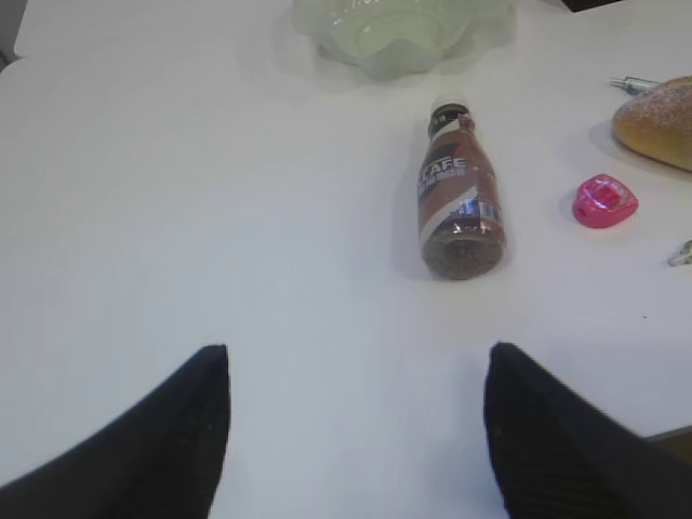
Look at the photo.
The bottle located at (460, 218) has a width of 55 mm.
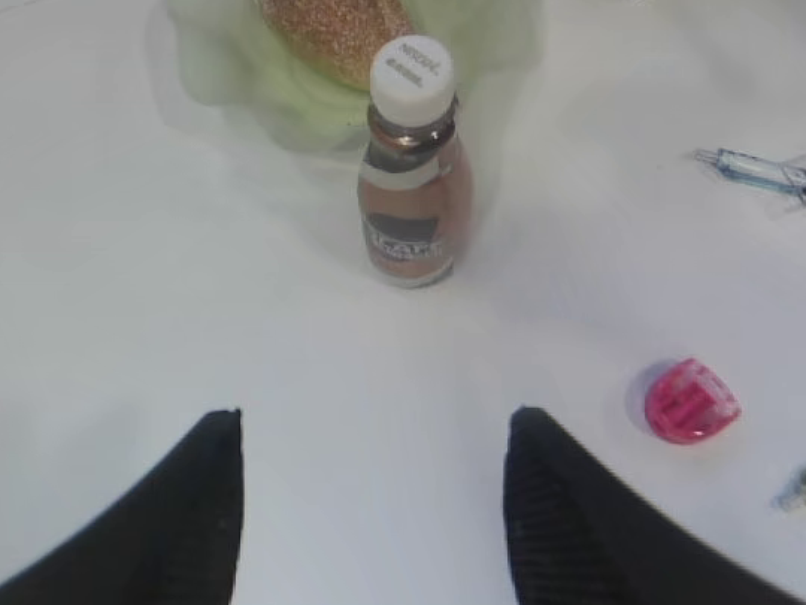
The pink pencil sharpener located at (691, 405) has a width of 43 mm.
